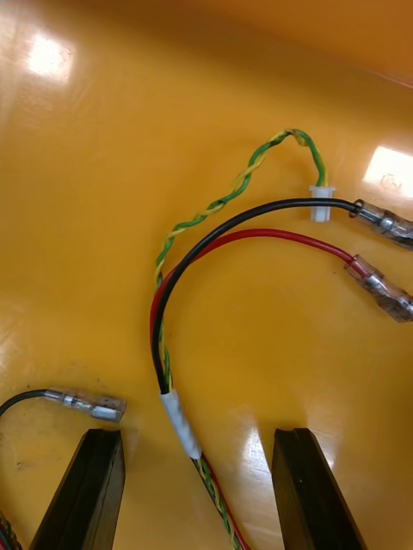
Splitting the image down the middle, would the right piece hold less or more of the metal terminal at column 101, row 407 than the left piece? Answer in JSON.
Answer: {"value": "less"}
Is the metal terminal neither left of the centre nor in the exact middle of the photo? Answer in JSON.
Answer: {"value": "no"}
